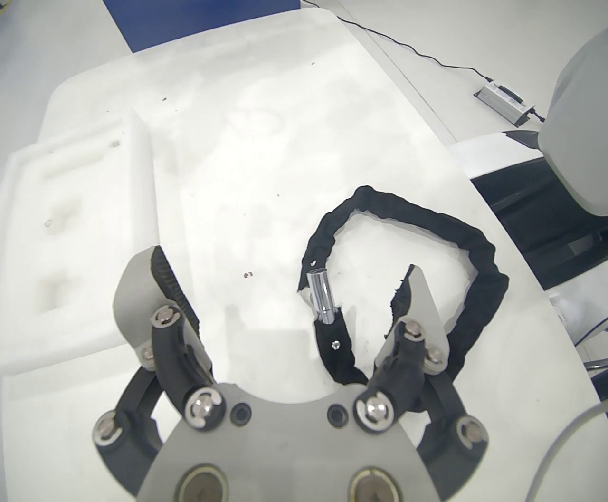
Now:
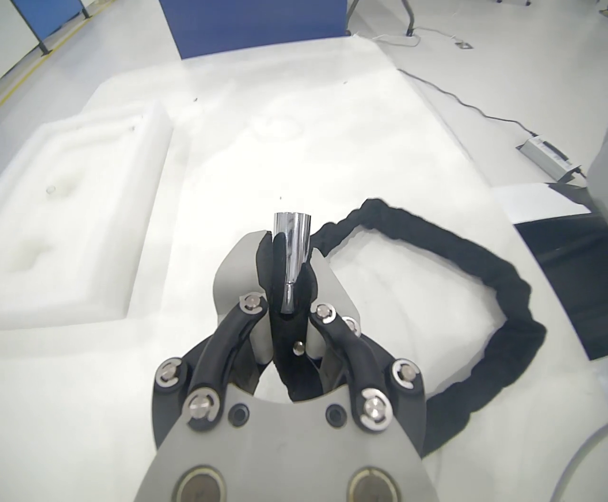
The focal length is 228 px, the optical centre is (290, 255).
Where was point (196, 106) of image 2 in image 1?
[167, 106]
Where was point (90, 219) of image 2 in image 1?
[107, 247]
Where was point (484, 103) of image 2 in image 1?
[440, 52]
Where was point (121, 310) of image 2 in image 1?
hidden
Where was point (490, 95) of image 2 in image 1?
[445, 42]
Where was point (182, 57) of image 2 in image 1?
[133, 49]
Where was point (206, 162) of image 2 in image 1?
[197, 168]
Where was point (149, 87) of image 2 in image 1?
[108, 89]
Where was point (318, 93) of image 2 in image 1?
[289, 78]
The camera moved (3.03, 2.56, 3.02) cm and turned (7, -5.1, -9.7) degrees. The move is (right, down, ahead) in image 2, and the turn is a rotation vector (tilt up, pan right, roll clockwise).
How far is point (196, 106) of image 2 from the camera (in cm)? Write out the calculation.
Match in image 1: (167, 106)
Lens distortion: too large to triangulate
Estimated depth ≈ 37.1 cm
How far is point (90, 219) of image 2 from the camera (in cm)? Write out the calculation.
Match in image 1: (107, 247)
Lens distortion: too large to triangulate
Estimated depth ≈ 21.5 cm
